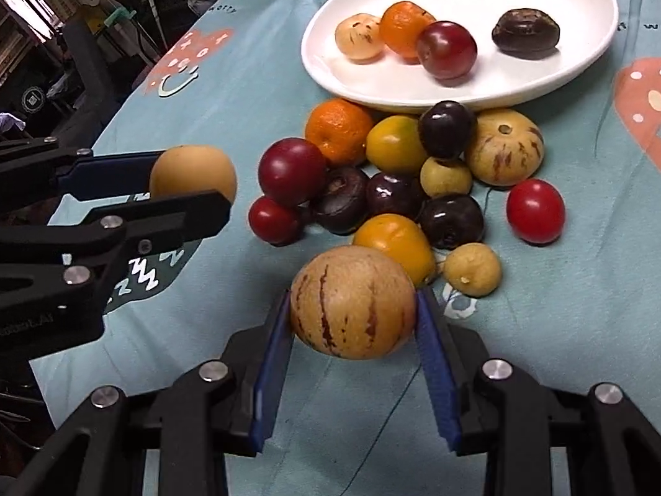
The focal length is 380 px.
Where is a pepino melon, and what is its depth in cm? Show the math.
Pixel: (353, 303)
Opposite edges: (290, 302), (416, 302)
Span in pixels = 416 - 290 = 126 px
Actual span ≈ 3.7 cm
Distance = focal length · actual span / span in pixels = 380 · 3.7 / 126 = 11.2 cm
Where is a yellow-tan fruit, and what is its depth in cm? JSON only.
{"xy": [195, 172], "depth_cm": 13.3}
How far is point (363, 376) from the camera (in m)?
0.175
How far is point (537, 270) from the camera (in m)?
0.172
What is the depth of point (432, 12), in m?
0.308
